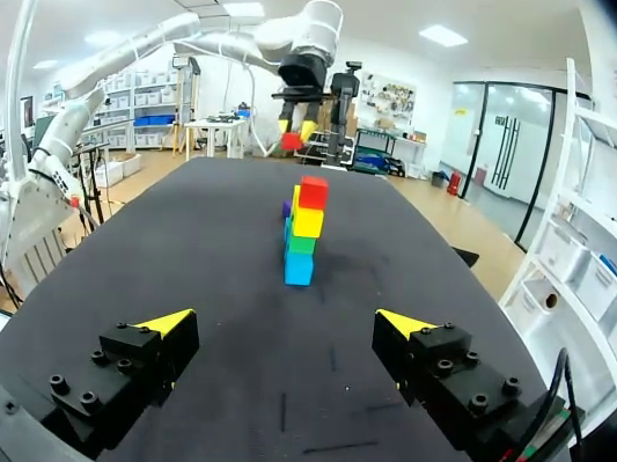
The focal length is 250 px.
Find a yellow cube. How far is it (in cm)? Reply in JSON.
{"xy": [308, 219], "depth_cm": 27.7}
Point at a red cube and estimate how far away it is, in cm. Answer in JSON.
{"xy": [314, 189], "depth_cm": 26.8}
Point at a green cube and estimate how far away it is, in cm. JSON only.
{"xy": [301, 244], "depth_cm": 28.8}
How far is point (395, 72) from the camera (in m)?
3.759
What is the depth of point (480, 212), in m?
3.317
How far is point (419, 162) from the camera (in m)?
4.468
